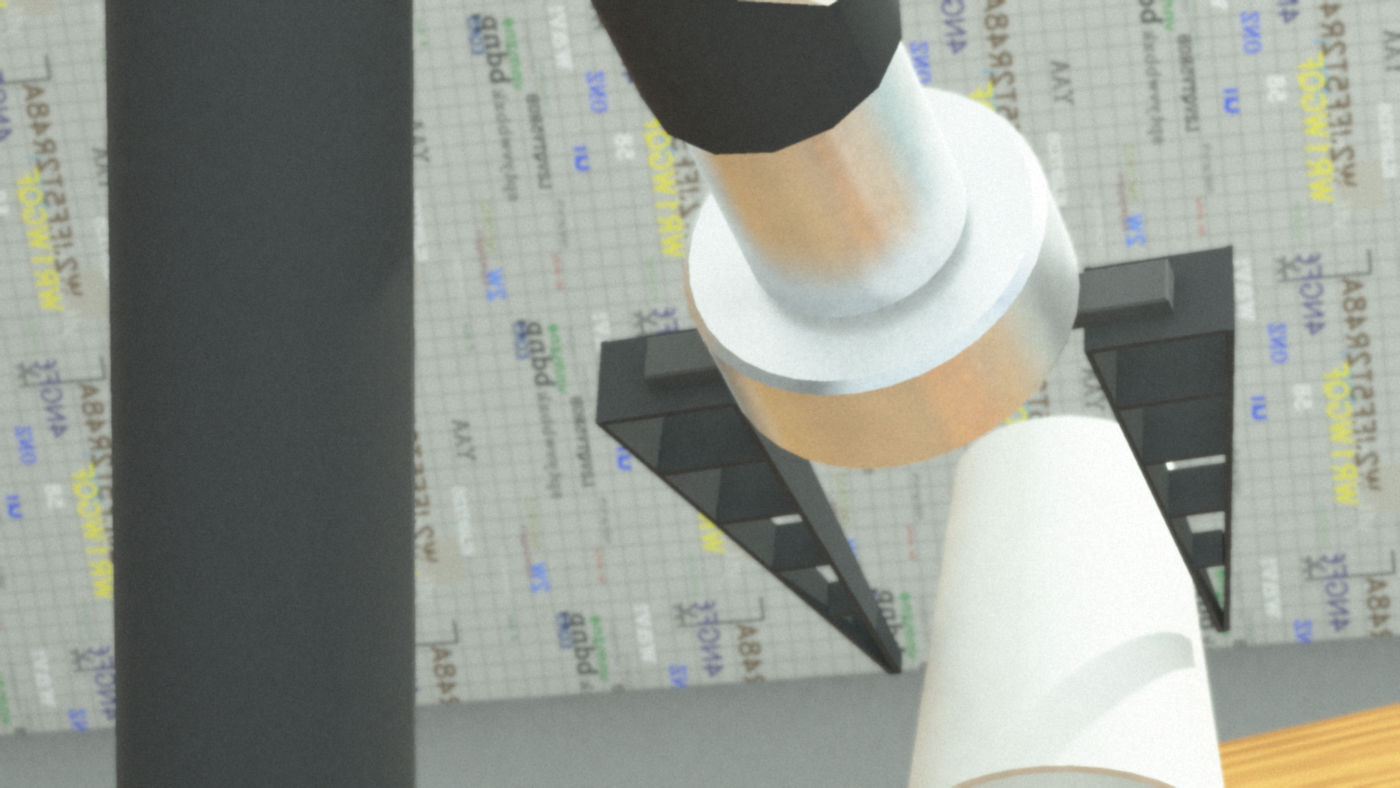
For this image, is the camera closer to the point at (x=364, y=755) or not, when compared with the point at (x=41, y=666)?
yes
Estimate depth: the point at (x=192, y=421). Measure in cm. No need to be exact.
Maybe 76 cm.
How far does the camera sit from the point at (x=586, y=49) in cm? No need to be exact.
It's 363 cm away.
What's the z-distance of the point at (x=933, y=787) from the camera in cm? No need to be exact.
Depth: 99 cm.
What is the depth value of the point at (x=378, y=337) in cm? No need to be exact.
The point at (x=378, y=337) sits about 77 cm away.
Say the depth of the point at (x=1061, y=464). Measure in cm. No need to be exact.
103 cm or so.
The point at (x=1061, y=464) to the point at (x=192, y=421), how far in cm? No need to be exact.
It's about 32 cm.
